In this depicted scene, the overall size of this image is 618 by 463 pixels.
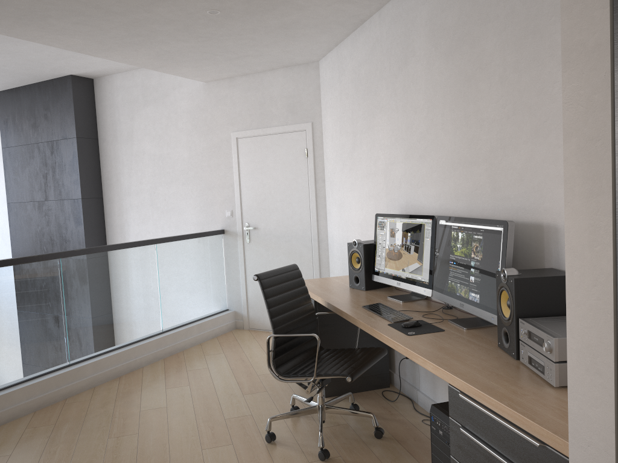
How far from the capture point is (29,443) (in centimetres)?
330

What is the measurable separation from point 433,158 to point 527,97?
33.9 inches

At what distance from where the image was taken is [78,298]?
4.26 metres

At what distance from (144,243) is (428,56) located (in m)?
2.99

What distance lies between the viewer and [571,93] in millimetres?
1321

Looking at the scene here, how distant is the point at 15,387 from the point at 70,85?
3.95 meters

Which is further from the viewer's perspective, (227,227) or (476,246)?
(227,227)

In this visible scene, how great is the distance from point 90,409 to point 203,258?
2.09 meters

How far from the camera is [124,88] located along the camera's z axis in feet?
21.0

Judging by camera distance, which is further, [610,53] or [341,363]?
[341,363]

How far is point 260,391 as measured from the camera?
156 inches

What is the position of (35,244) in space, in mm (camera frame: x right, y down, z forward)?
(-3565, 169, 6971)

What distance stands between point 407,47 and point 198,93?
310 cm

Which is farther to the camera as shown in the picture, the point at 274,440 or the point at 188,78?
the point at 188,78

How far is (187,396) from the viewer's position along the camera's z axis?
3.93m

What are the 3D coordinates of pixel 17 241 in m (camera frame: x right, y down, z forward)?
(-3.89, 0.13, 7.14)

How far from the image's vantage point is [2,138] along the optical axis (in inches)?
280

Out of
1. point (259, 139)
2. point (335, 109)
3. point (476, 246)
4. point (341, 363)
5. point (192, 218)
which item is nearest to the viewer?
point (476, 246)

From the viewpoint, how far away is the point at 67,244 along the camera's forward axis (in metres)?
6.66

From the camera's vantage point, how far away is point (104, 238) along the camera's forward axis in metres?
6.75

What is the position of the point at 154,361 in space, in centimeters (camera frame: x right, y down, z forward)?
(-139, 117, 482)

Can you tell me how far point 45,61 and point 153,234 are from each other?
7.20 feet

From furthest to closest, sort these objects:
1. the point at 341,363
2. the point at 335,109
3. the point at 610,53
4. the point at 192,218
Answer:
the point at 192,218
the point at 335,109
the point at 341,363
the point at 610,53
